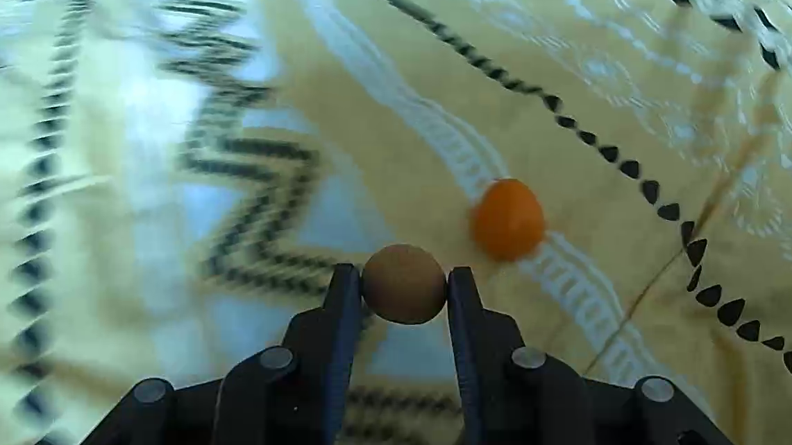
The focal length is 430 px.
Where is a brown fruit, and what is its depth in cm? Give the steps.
Position in the image: (405, 285)
Opposite edges: (403, 244), (403, 324)
Apparent span = 324 − 244 = 80 px
True span ≈ 2.3 cm
Distance from the camera = focal length × true span ÷ apparent span = 430 × 2.3 ÷ 80 = 12.4 cm
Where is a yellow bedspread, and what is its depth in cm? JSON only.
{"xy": [549, 42], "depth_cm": 35.3}
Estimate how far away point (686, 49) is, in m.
0.349
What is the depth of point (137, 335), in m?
0.136
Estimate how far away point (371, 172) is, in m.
0.212
